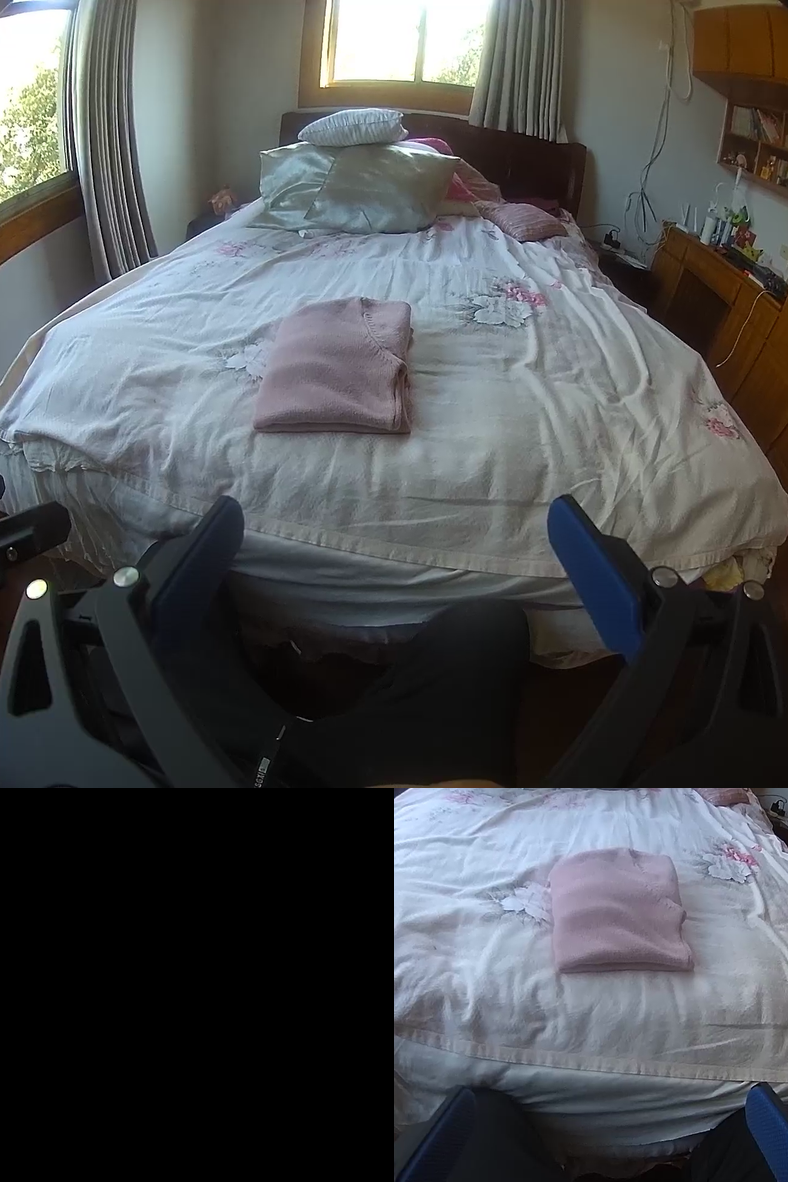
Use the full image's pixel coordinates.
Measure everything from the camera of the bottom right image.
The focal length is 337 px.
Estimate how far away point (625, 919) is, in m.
0.53
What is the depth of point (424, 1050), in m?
0.42
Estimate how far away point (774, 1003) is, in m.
0.53
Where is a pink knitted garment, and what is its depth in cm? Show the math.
Pixel: (619, 912)
Edges: (551, 916), (683, 908)
Size in pixels = √((683 − 551)² + (916 − 908)²) = 132 px
Real size ≈ 22.4 cm
Depth = focal length × real size / size in pixels = 337 × 22.4 / 132 = 57.2 cm
